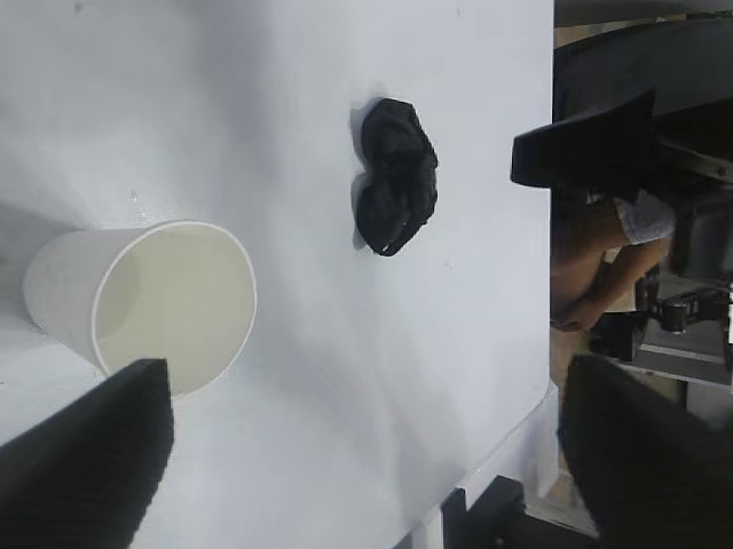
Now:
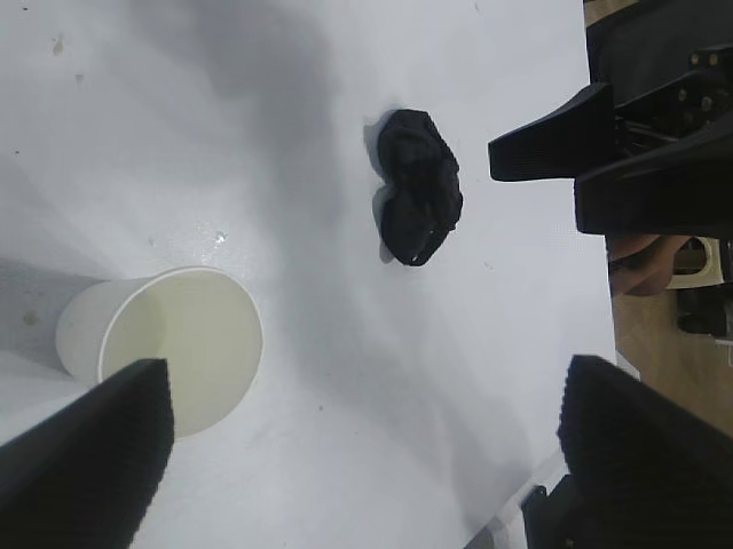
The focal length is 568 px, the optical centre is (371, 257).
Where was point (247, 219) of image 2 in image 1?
[231, 186]
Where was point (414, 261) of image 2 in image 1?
[384, 251]
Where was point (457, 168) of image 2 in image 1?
[436, 164]
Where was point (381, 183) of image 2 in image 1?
[361, 169]
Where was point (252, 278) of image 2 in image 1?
hidden
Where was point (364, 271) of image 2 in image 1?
[336, 256]
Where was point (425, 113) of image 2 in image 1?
[410, 106]
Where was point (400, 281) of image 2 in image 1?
[368, 271]
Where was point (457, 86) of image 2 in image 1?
[439, 85]
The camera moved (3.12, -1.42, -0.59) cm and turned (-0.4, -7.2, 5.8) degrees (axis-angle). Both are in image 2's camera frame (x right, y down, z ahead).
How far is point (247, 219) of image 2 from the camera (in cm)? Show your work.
Same point in image 1: (231, 186)
Lens distortion: small
Corrected for the turn = (231, 186) rotated by (0.4, 7.2, -5.8) degrees = (298, 194)
Shift in x = 298 - 247 = 51 px
Pixels from centre = 298 - 371 = -73 px
Depth = (focal length × move right - pixels from centre × move ahead) / shift = (568 × 3.12 - (-73) × (-0.59)) / 51 = (1772.16 - 43.07) / 51 = 1729.09 / 51 = 33.9 cm
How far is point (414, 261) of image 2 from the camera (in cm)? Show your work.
Same point in image 1: (384, 251)
Lens distortion: small
Corrected for the turn = (384, 251) rotated by (0.4, 7.2, -5.8) degrees = (455, 242)
Shift in x = 455 - 414 = 41 px
Pixels from centre = 455 - 371 = 84 px
Depth = (focal length × move right - pixels from centre × move ahead) / shift = (568 × 3.12 - 84 × (-0.59)) / 41 = (1772.16 - (-49.56)) / 41 = 1821.72 / 41 = 44.4 cm
